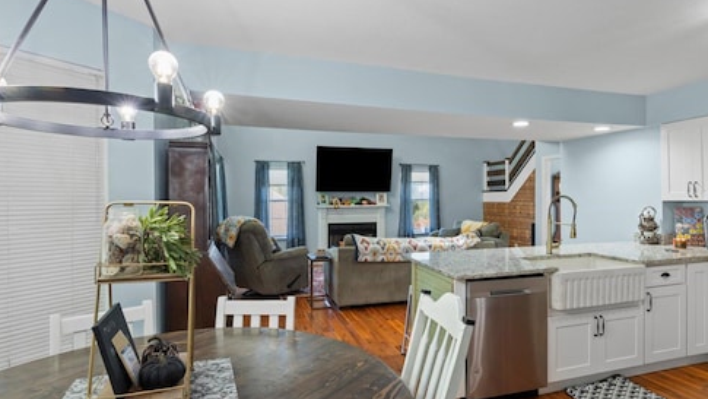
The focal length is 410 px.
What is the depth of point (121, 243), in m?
1.021
